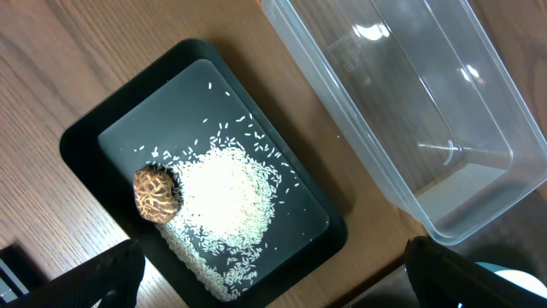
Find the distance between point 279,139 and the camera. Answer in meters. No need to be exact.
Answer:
approximately 0.32 meters
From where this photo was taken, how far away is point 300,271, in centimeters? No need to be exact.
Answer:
approximately 32 centimeters
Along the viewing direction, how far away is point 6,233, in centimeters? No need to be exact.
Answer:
approximately 31 centimeters
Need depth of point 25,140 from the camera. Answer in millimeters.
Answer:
approximately 307 millimeters
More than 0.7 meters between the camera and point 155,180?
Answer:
no
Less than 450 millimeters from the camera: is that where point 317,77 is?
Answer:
yes
